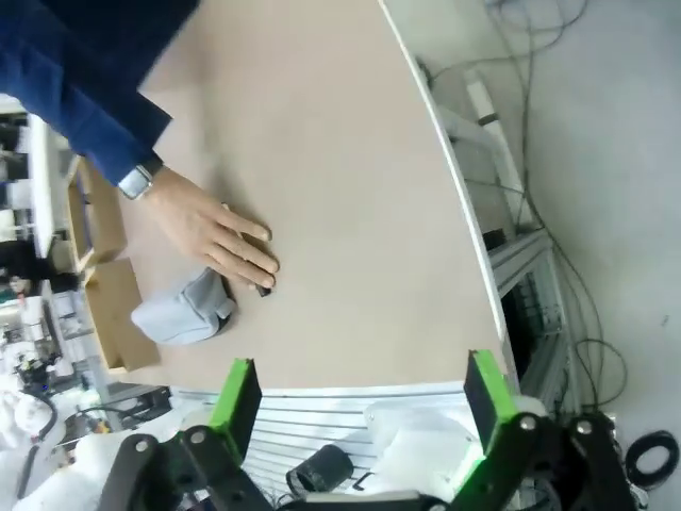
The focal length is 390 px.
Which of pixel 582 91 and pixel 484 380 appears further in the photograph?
pixel 582 91

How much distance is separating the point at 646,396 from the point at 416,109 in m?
1.186

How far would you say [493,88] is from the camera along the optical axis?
1.053m

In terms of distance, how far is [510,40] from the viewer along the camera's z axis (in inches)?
38.58

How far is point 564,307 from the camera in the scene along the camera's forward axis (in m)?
1.036

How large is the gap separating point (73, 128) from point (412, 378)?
49.8cm

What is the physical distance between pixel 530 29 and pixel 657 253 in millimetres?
771

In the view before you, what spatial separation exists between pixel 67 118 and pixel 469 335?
0.525 meters

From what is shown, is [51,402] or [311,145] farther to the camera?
[51,402]

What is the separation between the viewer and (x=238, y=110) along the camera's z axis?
462 mm

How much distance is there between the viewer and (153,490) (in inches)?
3.07

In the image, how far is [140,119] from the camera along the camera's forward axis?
407 millimetres

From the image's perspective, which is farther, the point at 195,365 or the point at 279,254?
the point at 195,365

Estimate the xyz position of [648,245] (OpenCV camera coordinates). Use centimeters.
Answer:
(87.5, -4.6, 84.5)

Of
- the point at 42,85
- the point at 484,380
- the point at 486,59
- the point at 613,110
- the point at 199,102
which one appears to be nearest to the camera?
the point at 484,380

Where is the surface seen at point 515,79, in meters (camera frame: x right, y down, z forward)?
(0.534, -0.558, 1.002)

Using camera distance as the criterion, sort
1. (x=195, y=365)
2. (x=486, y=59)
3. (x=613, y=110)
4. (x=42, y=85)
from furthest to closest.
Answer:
1. (x=486, y=59)
2. (x=613, y=110)
3. (x=195, y=365)
4. (x=42, y=85)

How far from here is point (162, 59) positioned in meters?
0.578

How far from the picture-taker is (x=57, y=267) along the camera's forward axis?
7.078ft

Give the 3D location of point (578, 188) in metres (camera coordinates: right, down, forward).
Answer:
(0.689, -0.211, 0.955)

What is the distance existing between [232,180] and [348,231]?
7.87 inches

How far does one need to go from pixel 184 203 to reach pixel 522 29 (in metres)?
1.120

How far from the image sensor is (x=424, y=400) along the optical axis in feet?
1.667
